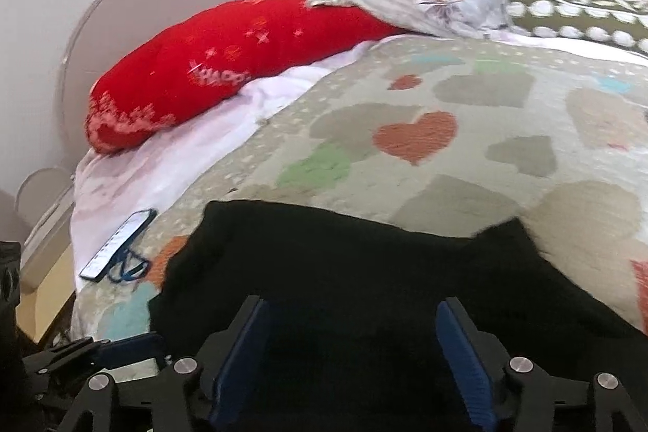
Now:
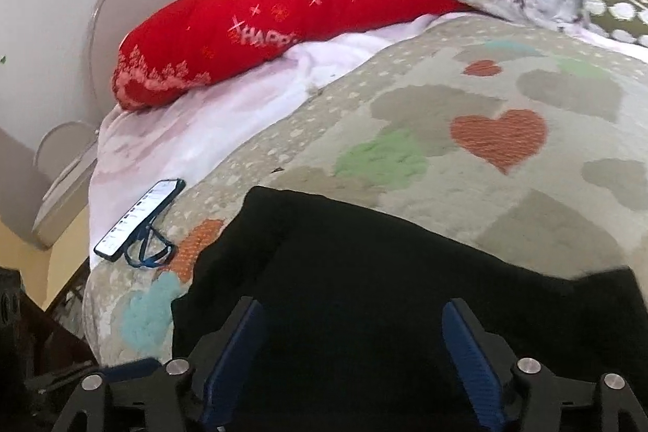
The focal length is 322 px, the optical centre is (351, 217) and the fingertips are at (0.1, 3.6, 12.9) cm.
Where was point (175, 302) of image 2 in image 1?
[151, 302]
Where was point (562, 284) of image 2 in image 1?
[460, 242]
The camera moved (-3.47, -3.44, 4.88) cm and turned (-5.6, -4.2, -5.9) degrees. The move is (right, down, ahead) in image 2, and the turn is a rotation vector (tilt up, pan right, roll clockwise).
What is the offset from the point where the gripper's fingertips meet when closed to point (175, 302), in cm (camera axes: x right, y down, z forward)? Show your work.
In image 1: (151, 302)
Lens distortion: large, but it has little effect on this depth
Without the rotation = (151, 302) rotated by (5.6, 4.2, 5.9) degrees = (180, 248)
Parallax in y = 248 - 302 = -54 px
Pixels from centre = 248 - 217 = 31 px
Depth = (focal length * move down - pixels from centre * move ahead) / parallax = (322 * (-3.44) - 31 * 4.88) / (-54) = (-1107.68 - 151.28) / (-54) = -1258.96 / (-54) = 23.3 cm
Right of the camera ~ -14.6 cm
Down from the camera ~ 7.0 cm
Offset = (right, down, depth) - fingertips = (-14.6, 7.0, 23.3) - (0.1, 3.6, 12.9) = (-14.7, 3.4, 10.4) cm
Between the fingers? no
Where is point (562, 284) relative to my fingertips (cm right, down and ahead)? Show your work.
In image 1: (460, 242)
Lens distortion: too large to triangulate
Estimated depth ~ 15.2 cm
Right of the camera ~ 12.0 cm
Down from the camera ~ 3.8 cm
Offset = (right, down, depth) - fingertips = (12.0, 3.8, 15.2) - (0.1, 3.6, 12.9) = (11.9, 0.2, 2.3) cm
Between the fingers? no
